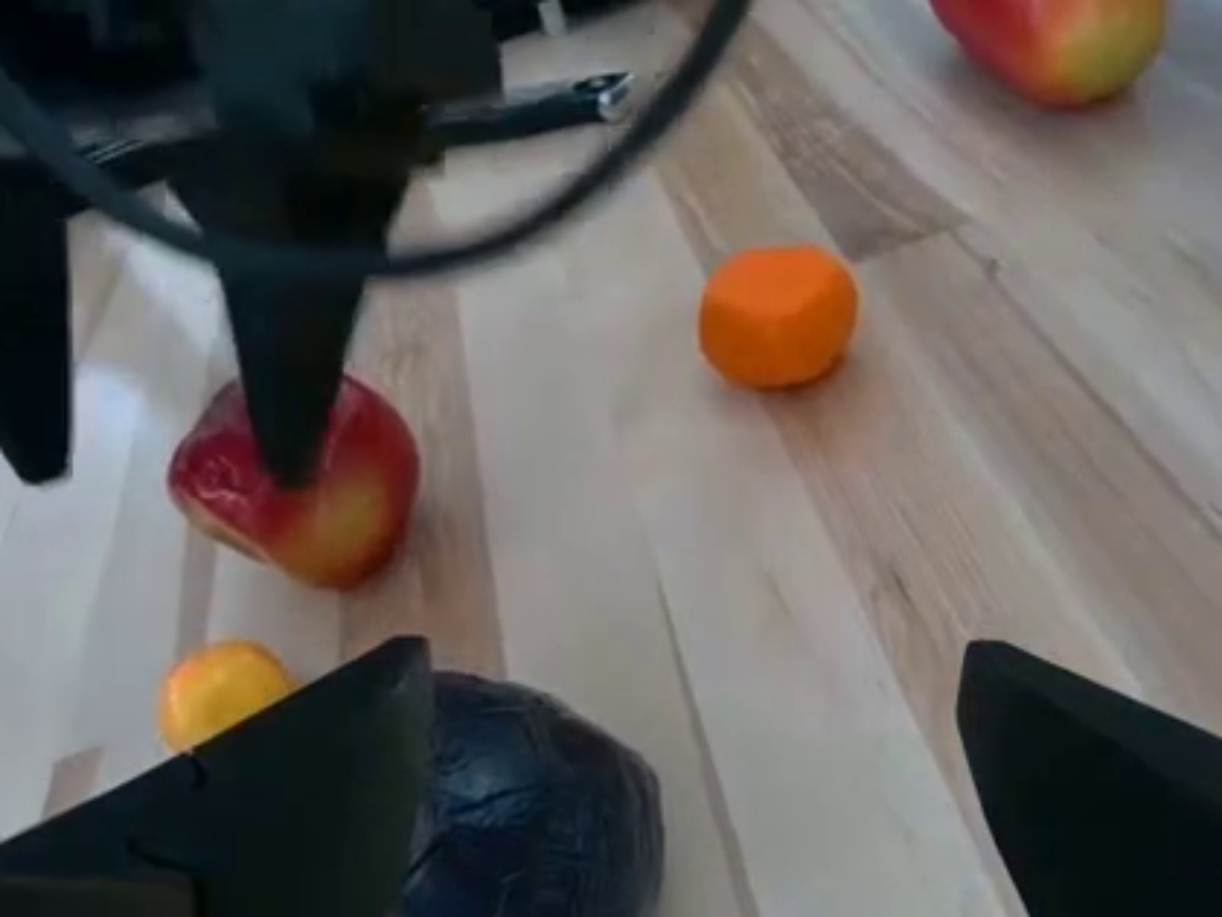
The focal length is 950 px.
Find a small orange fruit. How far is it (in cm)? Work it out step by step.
Pixel: (231, 676)
Edges: (157, 721), (274, 656)
Span in pixels = √((274 − 157)² + (721 − 656)²) = 134 px
Physical span ≈ 3.1 cm
Depth = focal length × physical span ÷ span in pixels = 950 × 3.1 ÷ 134 = 22.0 cm
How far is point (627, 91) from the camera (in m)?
0.412
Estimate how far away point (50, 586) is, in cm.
31.3
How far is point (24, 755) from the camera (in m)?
0.266
